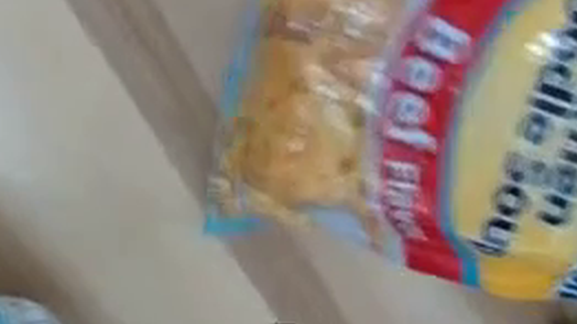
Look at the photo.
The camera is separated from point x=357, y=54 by 5.5 in.
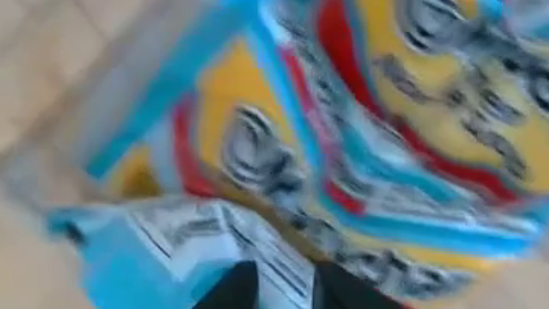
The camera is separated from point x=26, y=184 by 8.2 in.
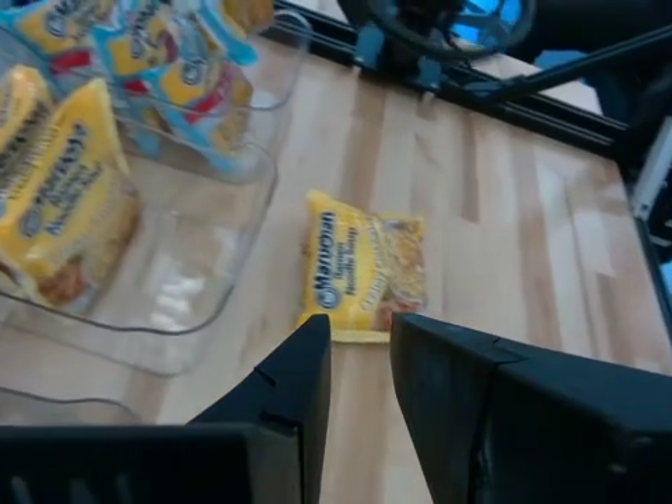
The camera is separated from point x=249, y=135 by 20.2 in.
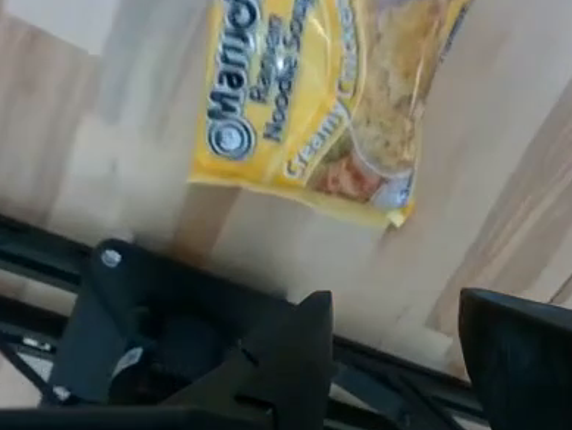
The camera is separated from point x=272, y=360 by 2.8 in.
